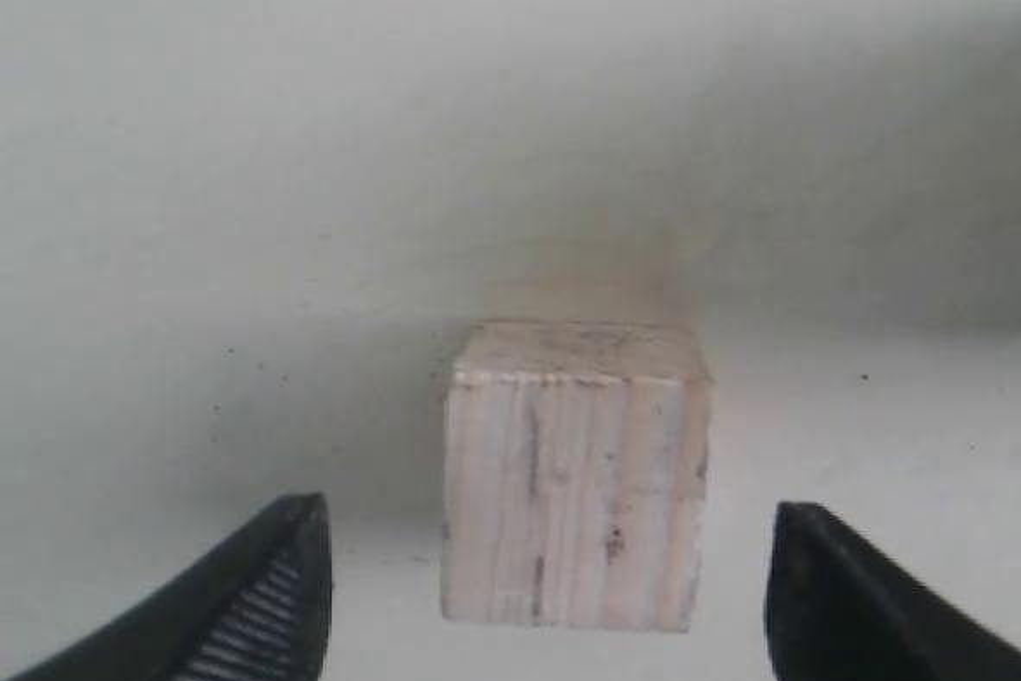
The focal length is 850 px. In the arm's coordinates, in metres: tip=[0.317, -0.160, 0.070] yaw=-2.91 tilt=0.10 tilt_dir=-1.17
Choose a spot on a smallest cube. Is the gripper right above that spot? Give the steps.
Smallest cube: at (577, 424)
Spot straight below the gripper: (561, 455)
Error right in the image ≈ 0.002 m
Error up in the image ≈ 0.006 m
Image right, in the arm's axes = (cos(yaw), sin(yaw)) = (cos(-2.91), sin(-2.91)) = (-0.973, -0.230)
Image up, in the arm's axes = (-sin(yaw), cos(yaw)) = (0.230, -0.973)
Move = error right · image right + error up · image up = 0.002 · (-0.973, -0.230) + 0.006 · (0.230, -0.973) = (-0.001, -0.006) m
New position = tip + move = (0.317, -0.160) + (-0.001, -0.006) = (0.316, -0.166) m
Distance to move = √((-0.001)² + (-0.006)²) = 0.006 m
Lined up (within 0.02 m)? 0.006 < 0.02, so yes
